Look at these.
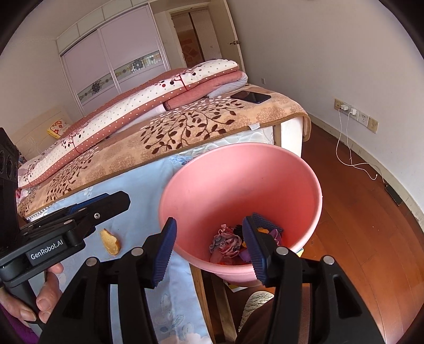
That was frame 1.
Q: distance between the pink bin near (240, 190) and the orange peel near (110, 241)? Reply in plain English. The actual distance between the pink bin near (240, 190) and the orange peel near (110, 241) is close to 27.5 cm.
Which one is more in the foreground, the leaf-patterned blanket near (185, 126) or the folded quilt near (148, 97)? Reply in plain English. Comparing the leaf-patterned blanket near (185, 126) with the folded quilt near (148, 97), the nearer to the camera is the leaf-patterned blanket.
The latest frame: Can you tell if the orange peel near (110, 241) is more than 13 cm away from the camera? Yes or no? Yes
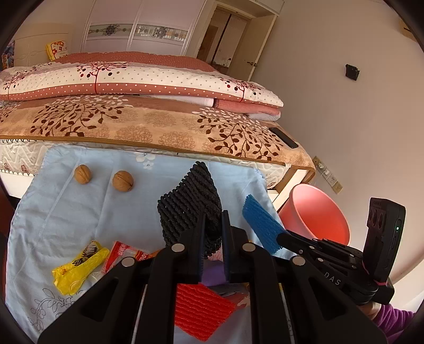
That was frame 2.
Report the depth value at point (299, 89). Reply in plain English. Relative to the camera, point (299, 89) sits at a depth of 151.1 cm.
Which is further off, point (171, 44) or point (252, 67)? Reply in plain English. Of point (171, 44) and point (252, 67), the one with the larger depth is point (252, 67).
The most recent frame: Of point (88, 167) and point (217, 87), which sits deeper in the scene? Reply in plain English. Comparing how far point (88, 167) and point (217, 87) are from the camera, the farther is point (217, 87).
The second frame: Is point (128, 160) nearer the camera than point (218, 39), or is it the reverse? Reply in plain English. Between point (128, 160) and point (218, 39), the lens is nearest to point (128, 160).
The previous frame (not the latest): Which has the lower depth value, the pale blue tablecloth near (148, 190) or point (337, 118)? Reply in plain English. Of the pale blue tablecloth near (148, 190) and point (337, 118), the camera is closer to the pale blue tablecloth near (148, 190).
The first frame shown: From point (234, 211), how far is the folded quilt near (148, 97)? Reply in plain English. A string stretched from point (234, 211) to the folded quilt near (148, 97) would measure 54.4 cm.
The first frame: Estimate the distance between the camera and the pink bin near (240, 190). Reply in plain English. The pink bin near (240, 190) is at a depth of 34.8 cm.
